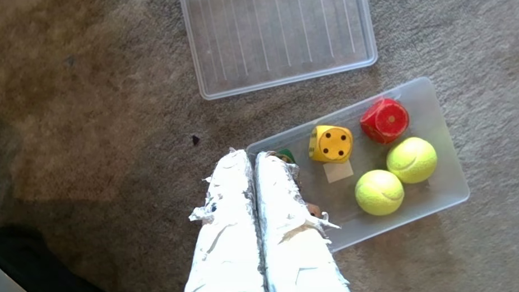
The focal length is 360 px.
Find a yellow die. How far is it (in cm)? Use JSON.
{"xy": [333, 140], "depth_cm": 51.3}
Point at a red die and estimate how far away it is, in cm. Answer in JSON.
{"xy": [385, 119], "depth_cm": 51.4}
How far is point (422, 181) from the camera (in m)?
0.535
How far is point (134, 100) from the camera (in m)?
0.571
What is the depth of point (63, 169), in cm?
58.1
